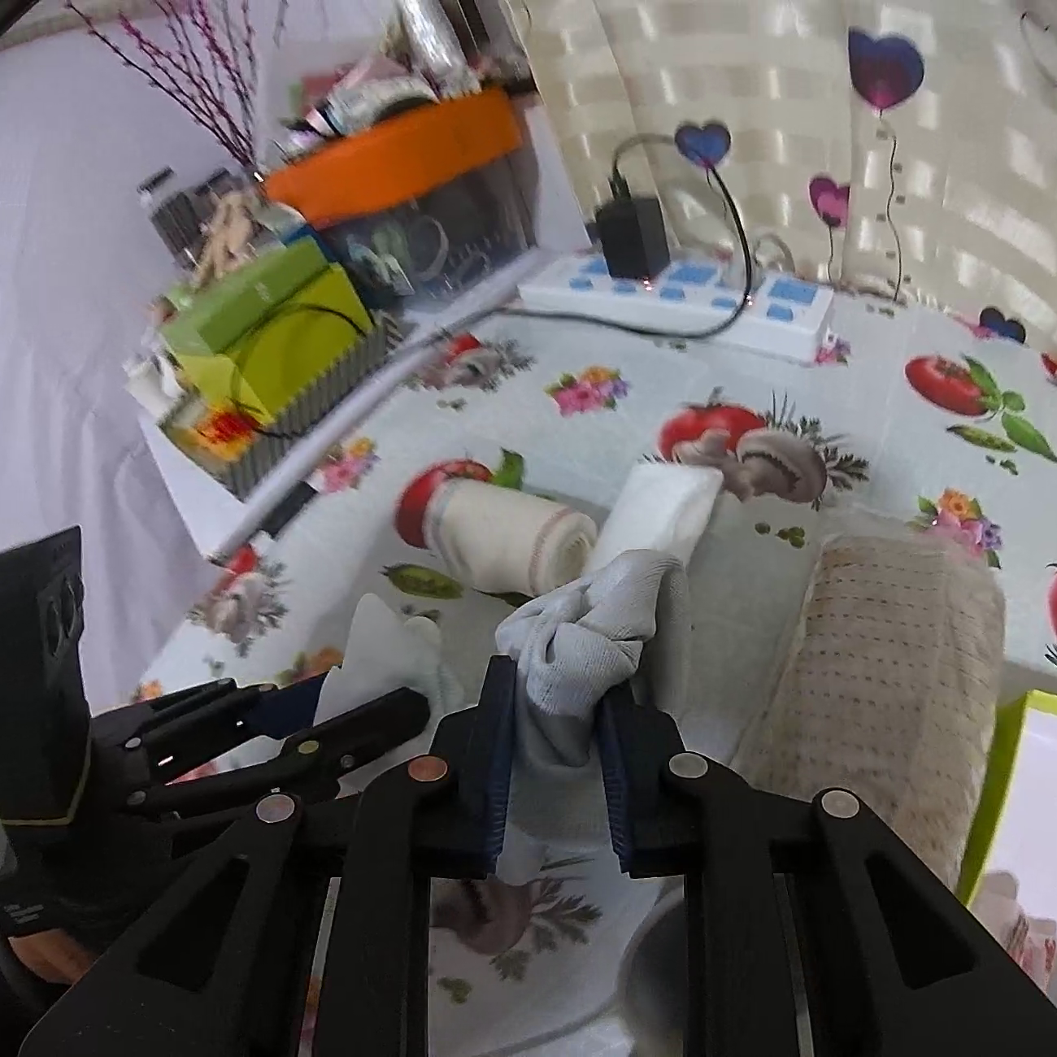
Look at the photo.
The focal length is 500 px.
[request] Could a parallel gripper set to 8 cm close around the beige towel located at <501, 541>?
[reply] Yes.
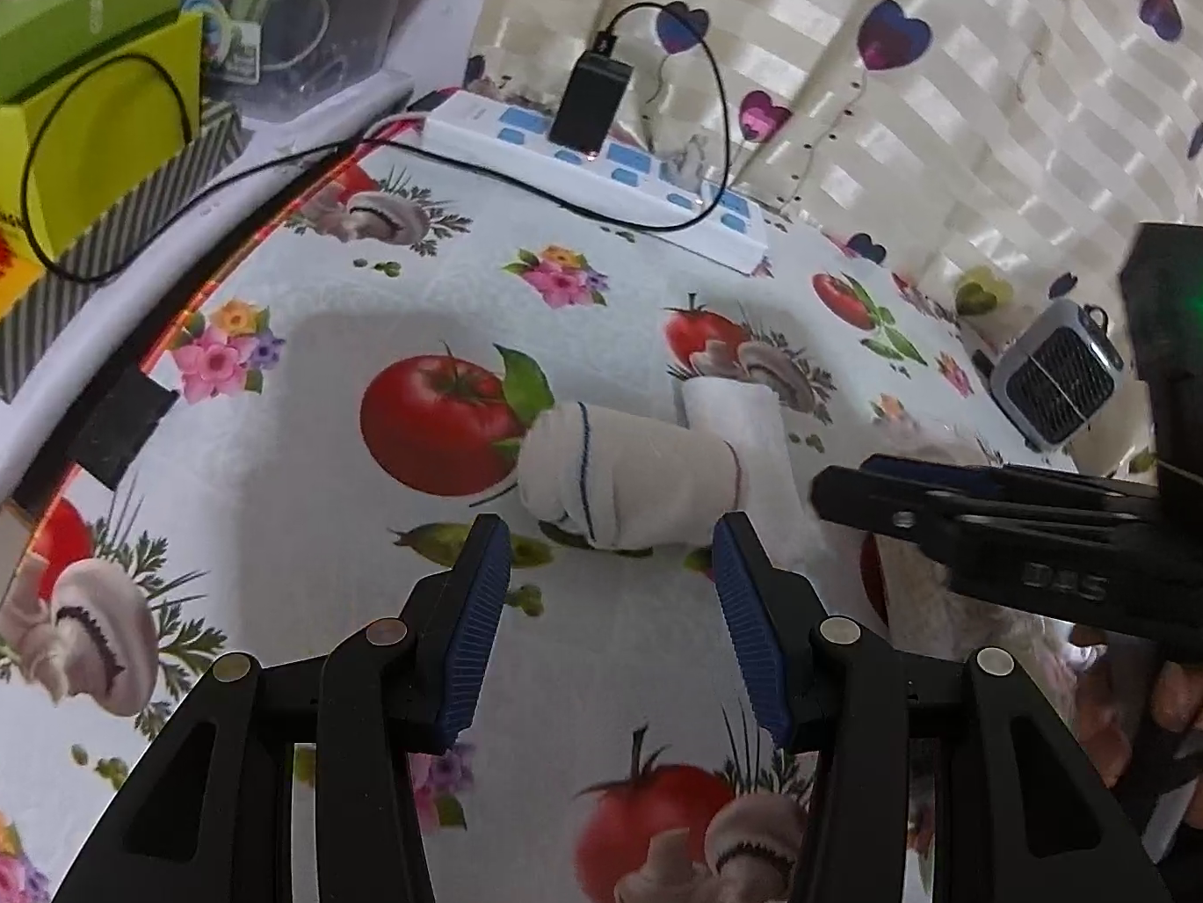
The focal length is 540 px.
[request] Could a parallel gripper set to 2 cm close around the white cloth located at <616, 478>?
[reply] No.
